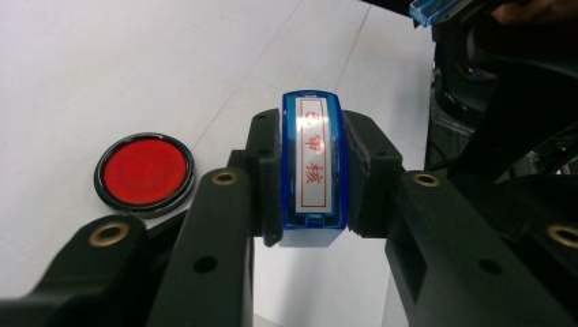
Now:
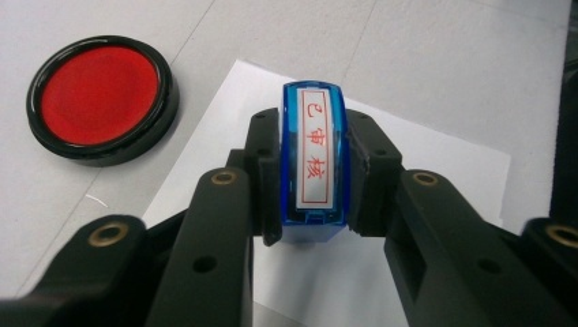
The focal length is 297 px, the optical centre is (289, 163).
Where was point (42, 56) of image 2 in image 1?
[95, 140]
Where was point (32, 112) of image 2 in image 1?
[98, 179]
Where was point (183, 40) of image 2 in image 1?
[197, 137]
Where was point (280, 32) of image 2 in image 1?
hidden
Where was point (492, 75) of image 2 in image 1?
hidden
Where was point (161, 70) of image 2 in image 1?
[187, 157]
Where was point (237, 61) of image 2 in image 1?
hidden
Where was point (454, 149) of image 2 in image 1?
hidden
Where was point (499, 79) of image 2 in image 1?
hidden
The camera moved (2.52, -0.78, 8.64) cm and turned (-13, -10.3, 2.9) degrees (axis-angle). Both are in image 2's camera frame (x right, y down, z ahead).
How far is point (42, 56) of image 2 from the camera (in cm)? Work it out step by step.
Match in image 1: (95, 140)
Lens distortion: small
With the camera's turn undone = (95, 140) rotated by (13, 10.3, -2.9) degrees = (156, 83)
Parallax in x = 156 - 42 = 114 px
Pixels from centre = 156 - 289 = -133 px
Depth = (focal length * move right - pixels from centre * move ahead) / parallax = (297 * 2.52 - (-133) * 8.64) / 114 = (748.44 - (-1149.12)) / 114 = 1897.56 / 114 = 16.6 cm
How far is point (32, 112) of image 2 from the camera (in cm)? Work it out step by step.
Match in image 1: (98, 179)
Lens distortion: small
With the camera's turn undone = (98, 179) rotated by (13, 10.3, -2.9) degrees = (164, 120)
Parallax in x = 164 - 32 = 132 px
Pixels from centre = 164 - 289 = -125 px
Depth = (focal length * move right - pixels from centre * move ahead) / parallax = (297 * 2.52 - (-125) * 8.64) / 132 = (748.44 - (-1080)) / 132 = 1828.44 / 132 = 13.9 cm
